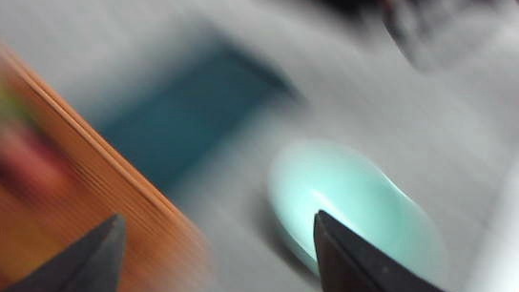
Along the approach direction, how far must the gripper still advance to reach the pale teal bowl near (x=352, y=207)? Roughly is fine.
approximately 27 cm
What's the left-right separation from the fingertips to the pale teal bowl? Roughly is fine.
13 cm right
